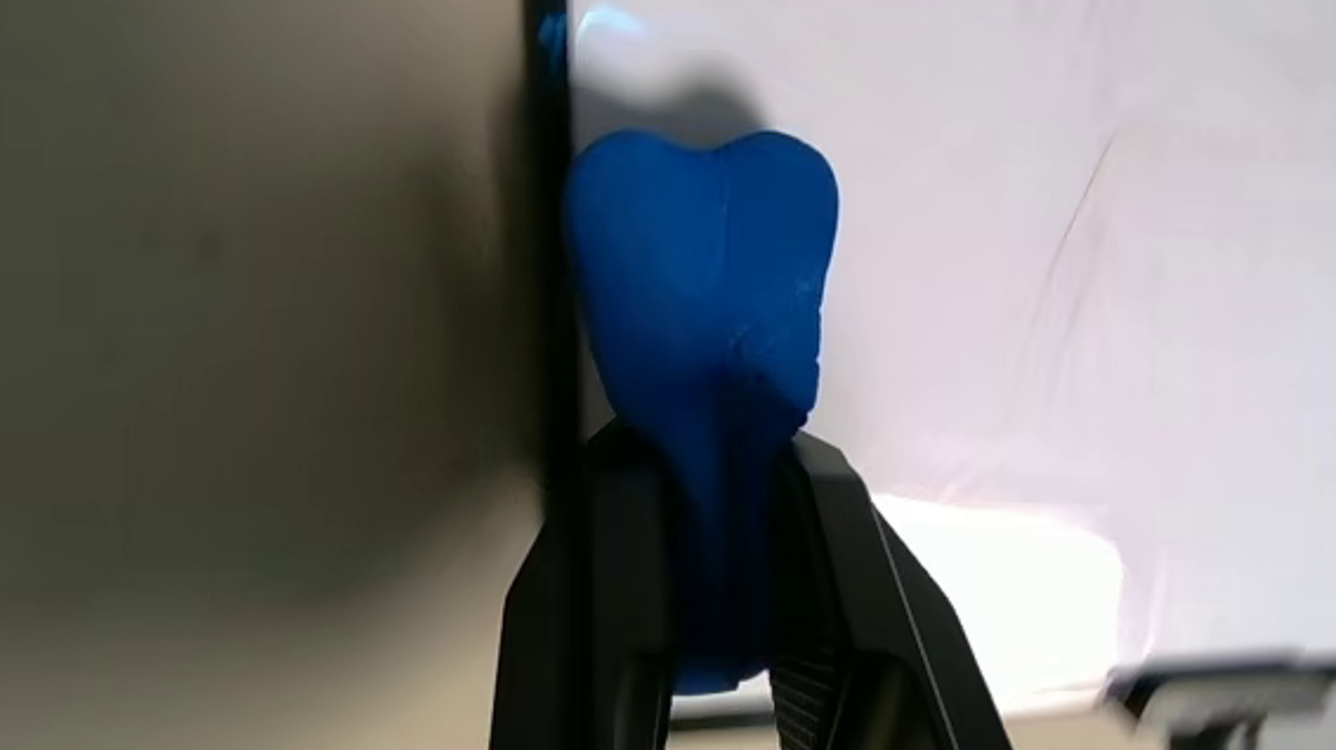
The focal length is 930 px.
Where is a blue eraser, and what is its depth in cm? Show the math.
Position in the image: (702, 331)
Opposite edges: (702, 149), (702, 689)
Size in pixels = 689 - 149 = 540 px
True size ≈ 6.8 cm
Distance = focal length · true size / size in pixels = 930 · 6.8 / 540 = 11.7 cm
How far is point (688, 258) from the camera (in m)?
0.118
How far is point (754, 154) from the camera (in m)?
0.119
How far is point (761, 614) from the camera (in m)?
0.114
